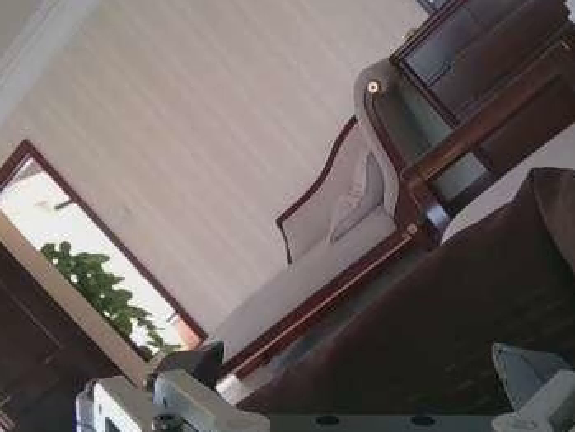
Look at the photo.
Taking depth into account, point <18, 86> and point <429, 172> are 3.27 meters apart.
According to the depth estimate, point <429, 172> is 1.55 meters from the camera.
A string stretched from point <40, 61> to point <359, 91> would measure 2.19 meters.
